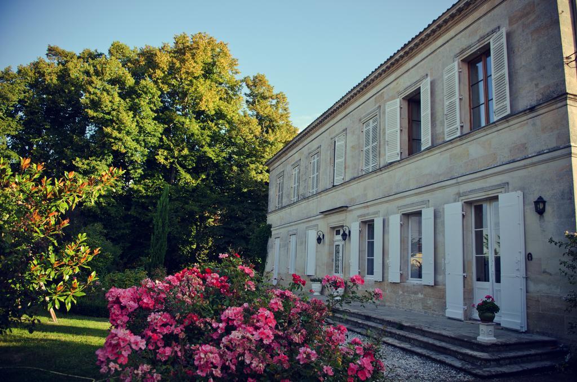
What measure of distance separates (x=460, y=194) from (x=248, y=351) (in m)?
7.02

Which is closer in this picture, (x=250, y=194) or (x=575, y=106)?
(x=575, y=106)

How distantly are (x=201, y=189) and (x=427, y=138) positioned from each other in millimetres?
15993

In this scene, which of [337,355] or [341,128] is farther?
[341,128]

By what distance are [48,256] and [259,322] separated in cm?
298

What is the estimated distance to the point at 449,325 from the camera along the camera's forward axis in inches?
296

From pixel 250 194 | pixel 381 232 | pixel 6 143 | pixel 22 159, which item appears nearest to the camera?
pixel 22 159

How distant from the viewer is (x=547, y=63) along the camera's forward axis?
7.20 meters

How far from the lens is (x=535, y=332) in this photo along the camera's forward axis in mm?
6711

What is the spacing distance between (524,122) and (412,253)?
4.29 m

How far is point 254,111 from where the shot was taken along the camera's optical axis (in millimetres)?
26328

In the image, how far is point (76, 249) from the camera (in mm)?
5324

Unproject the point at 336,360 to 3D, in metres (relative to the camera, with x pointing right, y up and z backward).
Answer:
(0.39, -1.39, -3.33)

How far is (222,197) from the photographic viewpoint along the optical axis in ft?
78.3

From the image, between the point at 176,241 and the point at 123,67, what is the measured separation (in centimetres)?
1034

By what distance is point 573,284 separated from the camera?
243 inches

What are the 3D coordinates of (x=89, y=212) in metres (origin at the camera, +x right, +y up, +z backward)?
(-10.17, -1.11, -20.83)

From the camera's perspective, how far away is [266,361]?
3.16 m

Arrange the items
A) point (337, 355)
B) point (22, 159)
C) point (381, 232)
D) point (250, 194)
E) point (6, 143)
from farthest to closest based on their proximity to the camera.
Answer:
1. point (250, 194)
2. point (6, 143)
3. point (381, 232)
4. point (22, 159)
5. point (337, 355)

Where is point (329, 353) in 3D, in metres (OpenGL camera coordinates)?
(0.35, -1.36, -3.41)

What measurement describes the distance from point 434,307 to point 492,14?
6.44 meters

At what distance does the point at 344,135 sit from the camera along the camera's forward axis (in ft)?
48.4

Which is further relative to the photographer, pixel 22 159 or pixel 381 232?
pixel 381 232
